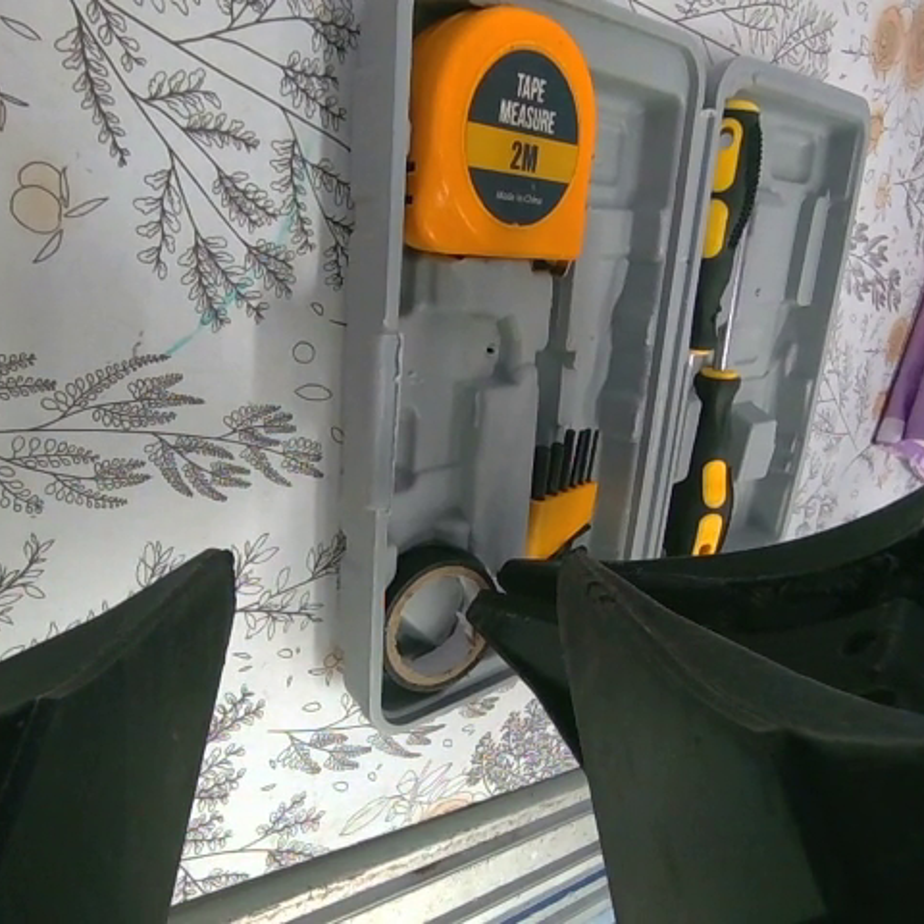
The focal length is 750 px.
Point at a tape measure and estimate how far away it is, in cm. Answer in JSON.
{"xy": [503, 91], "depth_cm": 17.6}
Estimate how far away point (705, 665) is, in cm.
8.9
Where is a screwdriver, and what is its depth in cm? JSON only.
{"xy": [738, 168], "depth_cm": 24.3}
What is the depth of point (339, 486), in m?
0.212
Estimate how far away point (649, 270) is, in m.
0.248
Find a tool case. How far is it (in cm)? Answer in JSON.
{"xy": [472, 355], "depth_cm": 21.5}
